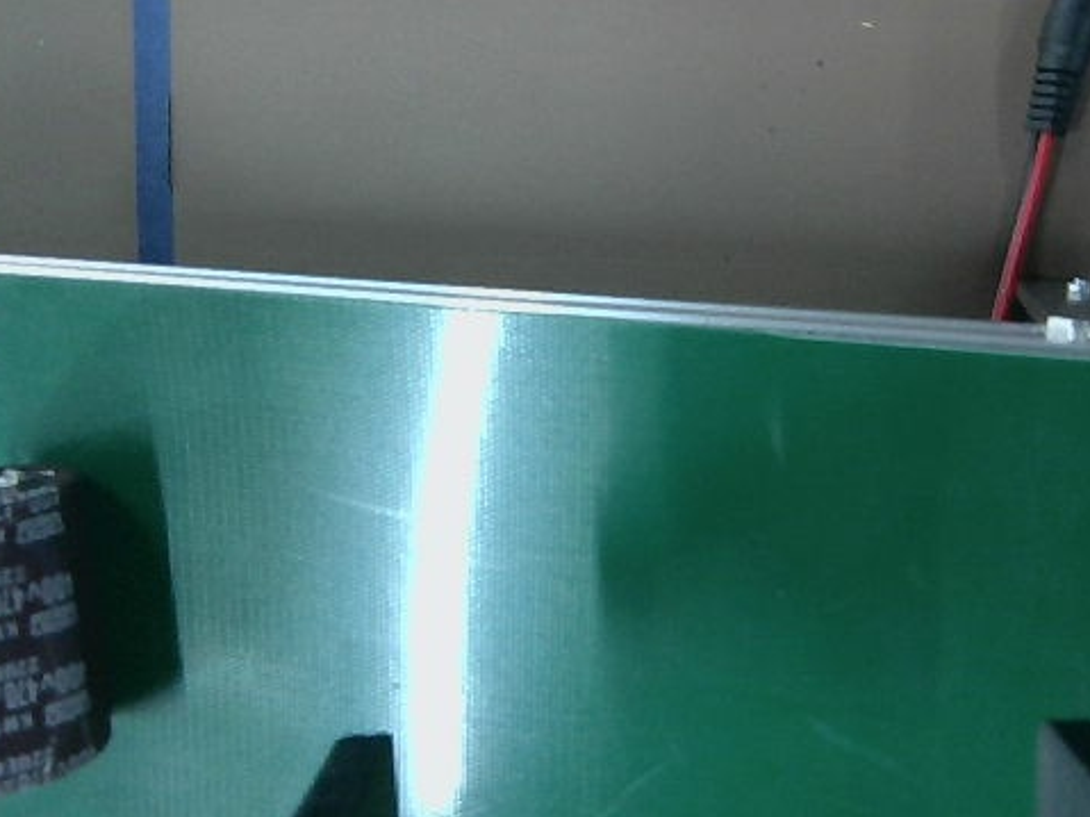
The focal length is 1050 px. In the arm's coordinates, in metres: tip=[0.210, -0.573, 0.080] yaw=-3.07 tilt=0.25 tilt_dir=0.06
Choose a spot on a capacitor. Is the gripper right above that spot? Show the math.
Capacitor: at (7, 624)
Spot straight below the gripper: (731, 698)
Error right in the image ≈ -0.124 m
Error up in the image ≈ 0.013 m
Image right, in the arm's axes = (cos(yaw), sin(yaw)) = (cos(-3.07), sin(-3.07)) = (-0.997, -0.072)
Image up, in the arm's axes = (-sin(yaw), cos(yaw)) = (0.072, -0.997)
Move = error right · image right + error up · image up = -0.124 · (-0.997, -0.072) + 0.013 · (0.072, -0.997) = (0.125, -0.004) m
Goal = tip + move = (0.210, -0.573) + (0.125, -0.004) = (0.335, -0.577) m
Length of the move = √(0.125² + (-0.004)²) = 0.125 m
Lined up (within 0.02 m)? 0.125 ≥ 0.02, so no
